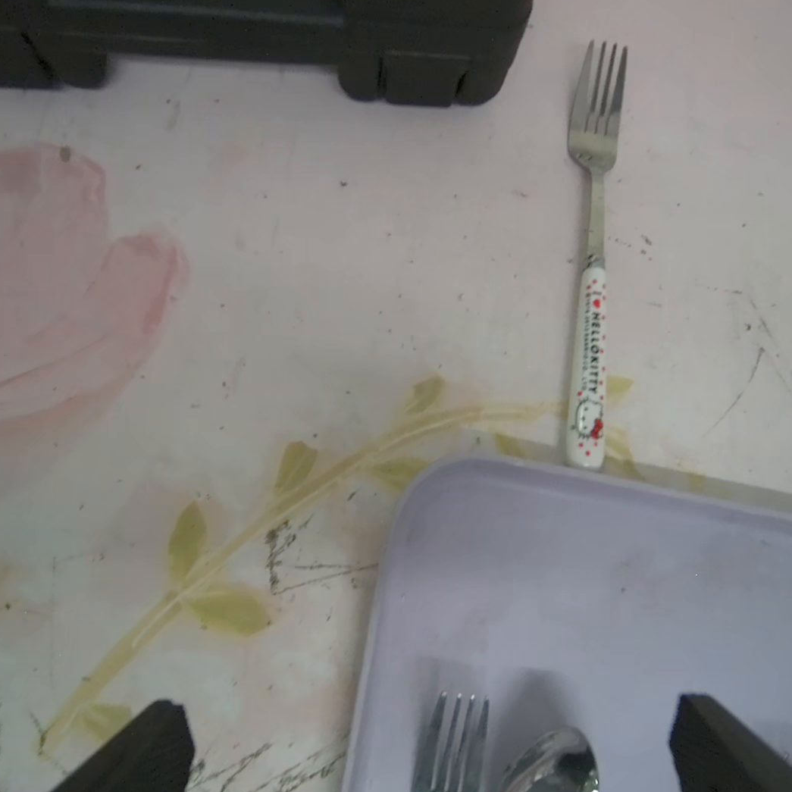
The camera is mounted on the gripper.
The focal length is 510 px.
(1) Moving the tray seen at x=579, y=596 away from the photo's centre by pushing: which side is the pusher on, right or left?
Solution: left
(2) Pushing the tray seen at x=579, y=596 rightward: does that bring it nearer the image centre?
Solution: no
